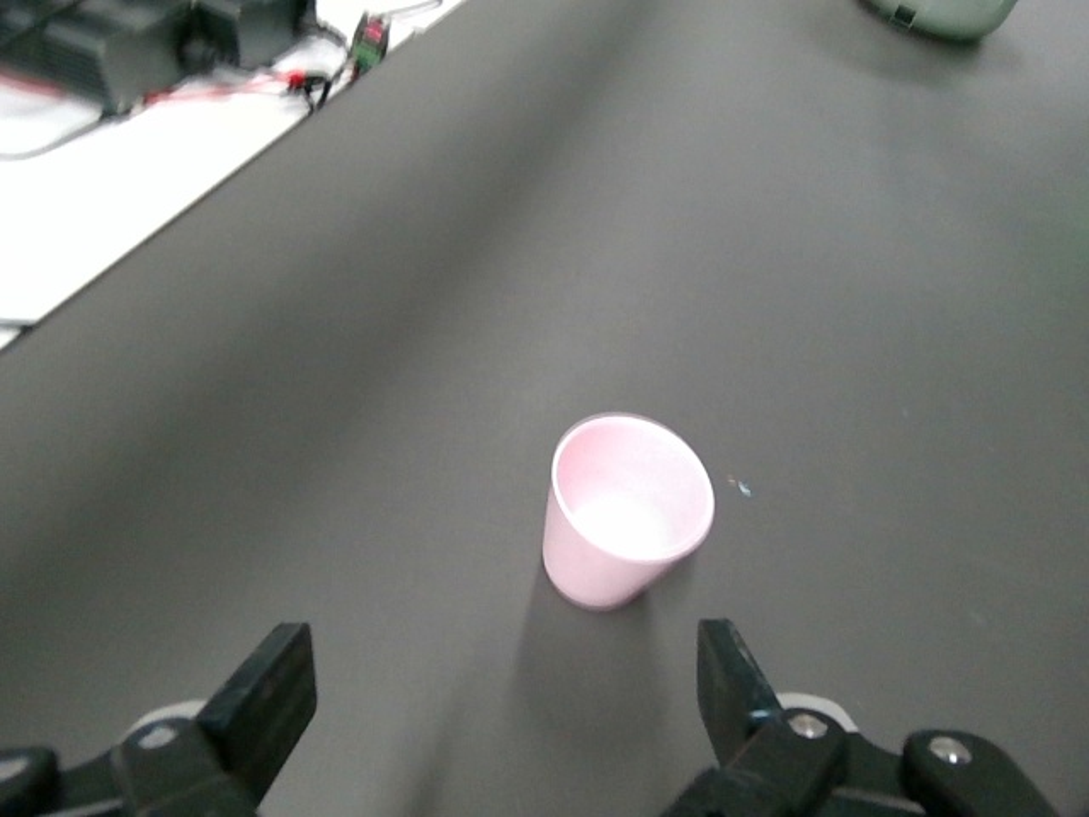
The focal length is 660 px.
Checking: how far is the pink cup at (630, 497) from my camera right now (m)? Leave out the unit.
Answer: 0.348
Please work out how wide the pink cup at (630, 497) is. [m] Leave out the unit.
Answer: 0.072
